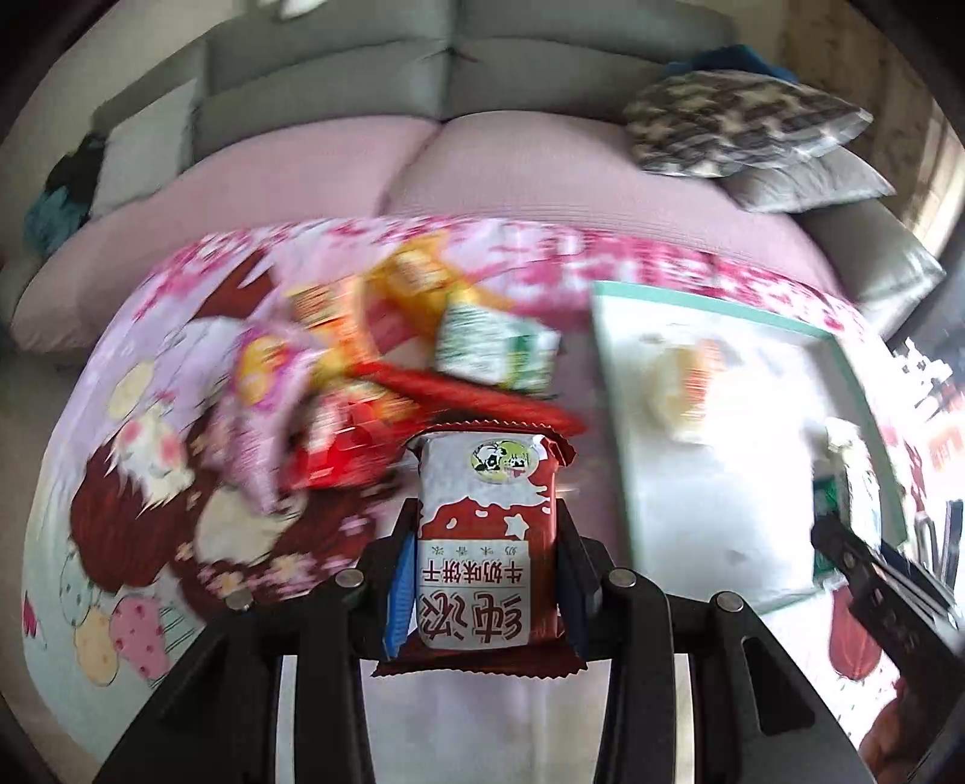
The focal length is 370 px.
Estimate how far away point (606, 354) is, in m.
0.22
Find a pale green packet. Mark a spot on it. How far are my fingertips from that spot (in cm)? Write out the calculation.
Where the fingertips would meet: pixel (480, 511), depth ~ 13.1 cm
Pale green packet: pixel (487, 347), depth ~ 20.5 cm
Ahead = object depth - fingertip depth = 20.5 - 13.1 = 7.4 cm
Right of the fingertips ~ 0.4 cm
Down from the fingertips ~ -7.3 cm
Distance = sqrt(ahead**2 + right**2 + down**2) = sqrt(7.4**2 + 0.4**2 + (-7.3)**2) = 10.4 cm
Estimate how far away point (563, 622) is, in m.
0.08
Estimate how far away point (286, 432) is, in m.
0.19
